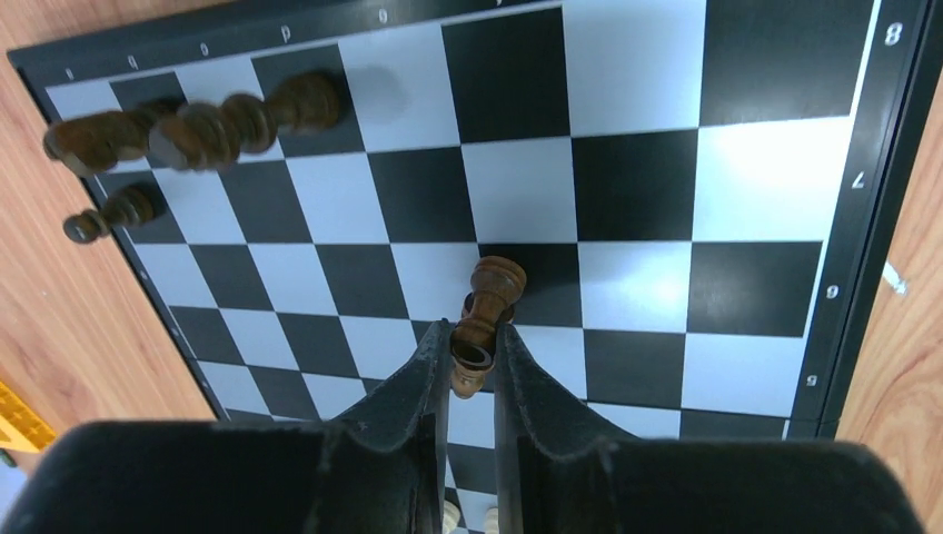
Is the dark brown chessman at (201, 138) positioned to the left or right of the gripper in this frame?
Left
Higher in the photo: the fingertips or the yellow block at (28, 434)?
The fingertips
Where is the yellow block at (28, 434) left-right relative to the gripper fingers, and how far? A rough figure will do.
Left 34 centimeters
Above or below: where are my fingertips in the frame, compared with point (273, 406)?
Above
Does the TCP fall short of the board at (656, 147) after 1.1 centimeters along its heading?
Yes
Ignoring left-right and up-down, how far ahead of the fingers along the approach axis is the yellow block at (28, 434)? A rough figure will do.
Around 5 centimeters
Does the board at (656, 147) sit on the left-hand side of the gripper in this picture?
No
